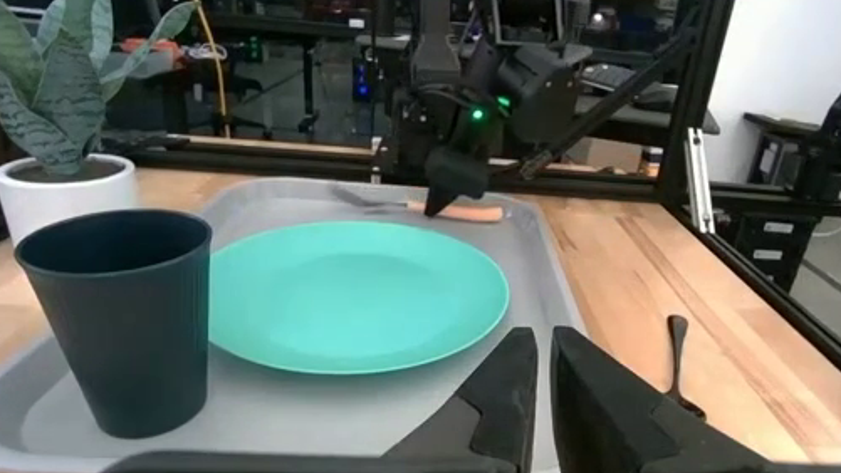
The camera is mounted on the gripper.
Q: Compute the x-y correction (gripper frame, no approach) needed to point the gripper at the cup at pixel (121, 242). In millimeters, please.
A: Left by 213 mm, down by 38 mm.
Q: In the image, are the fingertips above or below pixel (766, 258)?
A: Below.
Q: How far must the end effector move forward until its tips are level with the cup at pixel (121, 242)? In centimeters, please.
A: Around 18.3 cm.
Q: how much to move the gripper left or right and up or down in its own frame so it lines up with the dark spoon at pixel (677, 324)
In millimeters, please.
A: Right by 151 mm, down by 160 mm.
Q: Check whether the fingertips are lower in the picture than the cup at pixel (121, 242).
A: Yes.
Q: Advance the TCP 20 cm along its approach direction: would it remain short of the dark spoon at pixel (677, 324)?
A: Yes.
